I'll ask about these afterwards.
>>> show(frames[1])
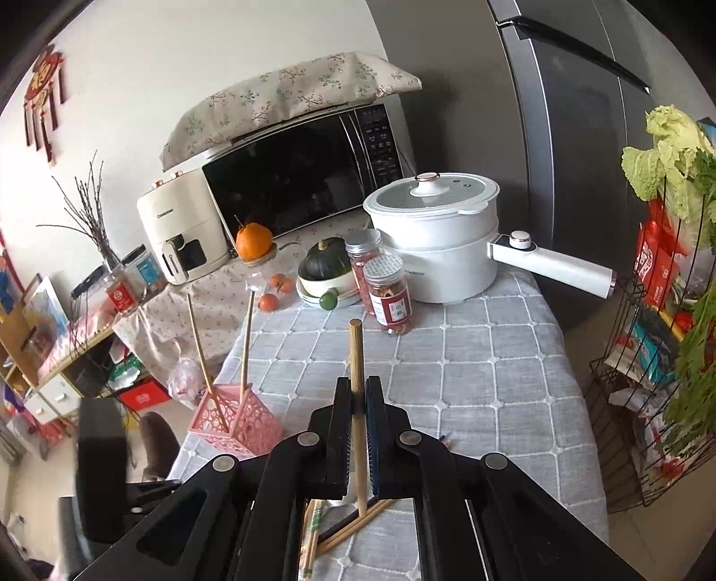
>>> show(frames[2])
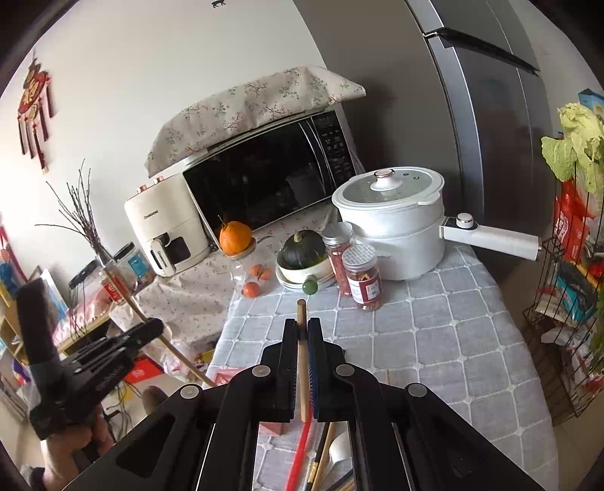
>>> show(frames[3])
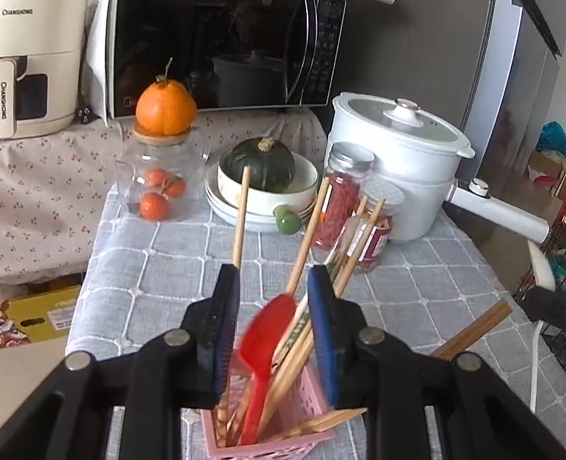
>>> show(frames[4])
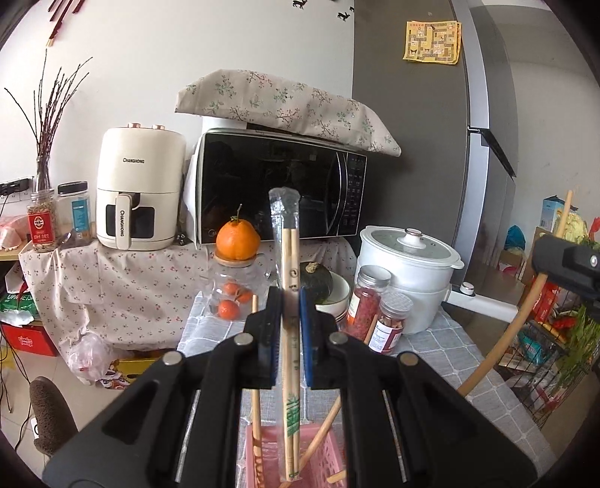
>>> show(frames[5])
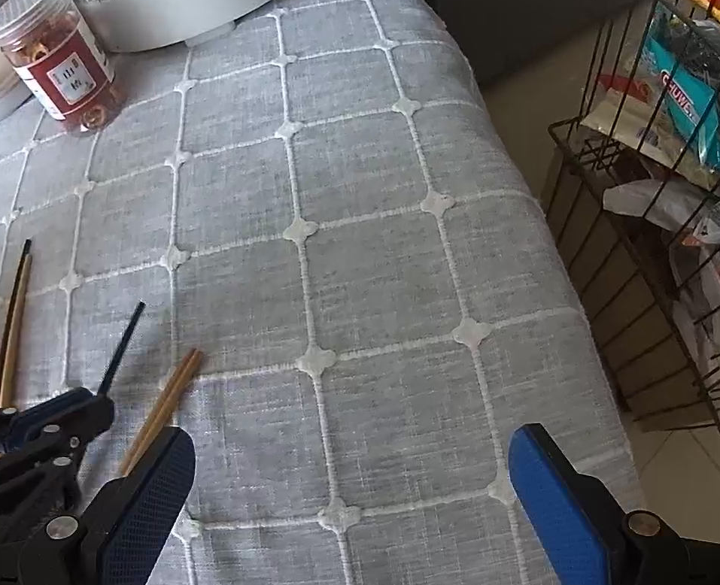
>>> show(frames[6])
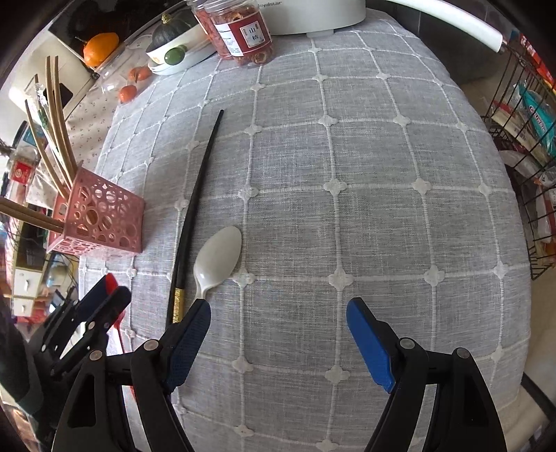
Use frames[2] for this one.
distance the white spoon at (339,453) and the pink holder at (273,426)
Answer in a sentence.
A straight line from the white spoon at (339,453) to the pink holder at (273,426) would be 0.101 m long.
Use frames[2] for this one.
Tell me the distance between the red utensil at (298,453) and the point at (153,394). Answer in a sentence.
From the red utensil at (298,453) to the point at (153,394) it is 0.568 m.
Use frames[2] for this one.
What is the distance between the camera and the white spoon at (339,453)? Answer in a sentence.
In camera coordinates, the white spoon at (339,453) has a depth of 0.223 m.
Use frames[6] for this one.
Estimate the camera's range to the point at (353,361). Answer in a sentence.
The depth of the point at (353,361) is 0.128 m.
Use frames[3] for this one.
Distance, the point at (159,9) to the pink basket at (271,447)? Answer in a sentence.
The segment joining the point at (159,9) and the pink basket at (271,447) has a length of 0.517 m.
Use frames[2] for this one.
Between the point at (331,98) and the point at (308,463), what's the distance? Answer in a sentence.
The point at (331,98) and the point at (308,463) sit about 0.744 m from each other.
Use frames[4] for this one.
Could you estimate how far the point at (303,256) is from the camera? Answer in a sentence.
The point at (303,256) lies at roughly 0.642 m from the camera.
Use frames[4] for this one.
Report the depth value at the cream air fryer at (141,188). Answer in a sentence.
The camera is separated from the cream air fryer at (141,188) by 0.423 m.
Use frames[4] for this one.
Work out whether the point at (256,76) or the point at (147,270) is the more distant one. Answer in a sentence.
Of the point at (256,76) and the point at (147,270), the camera is farther from the point at (147,270).
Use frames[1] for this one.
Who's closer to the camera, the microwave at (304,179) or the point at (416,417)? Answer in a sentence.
For the microwave at (304,179) versus the point at (416,417), closer to the camera is the point at (416,417).
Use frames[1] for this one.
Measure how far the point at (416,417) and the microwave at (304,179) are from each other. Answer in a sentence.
The point at (416,417) and the microwave at (304,179) are 0.537 m apart.
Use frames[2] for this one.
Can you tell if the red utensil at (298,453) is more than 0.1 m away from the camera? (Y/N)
Y
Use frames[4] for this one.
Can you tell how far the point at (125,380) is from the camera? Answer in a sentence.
Measured from the camera, the point at (125,380) is 0.423 m away.
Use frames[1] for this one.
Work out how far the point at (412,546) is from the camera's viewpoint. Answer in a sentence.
Along the camera's viewing axis, the point at (412,546) is 0.196 m out.
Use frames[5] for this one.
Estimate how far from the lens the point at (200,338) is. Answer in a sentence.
The point at (200,338) sits 0.217 m from the camera.
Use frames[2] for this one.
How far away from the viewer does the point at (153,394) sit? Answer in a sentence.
Looking through the camera, the point at (153,394) is about 0.533 m away.
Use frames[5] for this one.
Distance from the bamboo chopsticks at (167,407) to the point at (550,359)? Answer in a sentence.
The real-world distance between the point at (550,359) and the bamboo chopsticks at (167,407) is approximately 0.178 m.
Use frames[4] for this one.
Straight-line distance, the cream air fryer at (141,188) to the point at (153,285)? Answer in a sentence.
As the crow flies, the cream air fryer at (141,188) to the point at (153,285) is 0.231 m.
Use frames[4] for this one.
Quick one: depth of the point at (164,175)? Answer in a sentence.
The estimated depth of the point at (164,175) from the camera is 0.460 m.
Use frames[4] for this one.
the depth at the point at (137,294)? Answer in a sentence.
The depth of the point at (137,294) is 0.460 m.
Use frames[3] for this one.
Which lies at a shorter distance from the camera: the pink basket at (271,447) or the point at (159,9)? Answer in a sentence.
Comparing how far the pink basket at (271,447) and the point at (159,9) are from the camera, the nearer is the pink basket at (271,447).
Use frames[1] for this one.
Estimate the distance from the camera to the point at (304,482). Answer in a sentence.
By my estimate, the point at (304,482) is 0.065 m from the camera.
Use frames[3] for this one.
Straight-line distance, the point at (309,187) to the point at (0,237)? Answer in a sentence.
Going straight from the point at (309,187) to the point at (0,237) covers 0.545 m.
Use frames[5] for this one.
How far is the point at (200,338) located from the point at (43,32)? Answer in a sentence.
The point at (200,338) and the point at (43,32) sit about 0.219 m from each other.
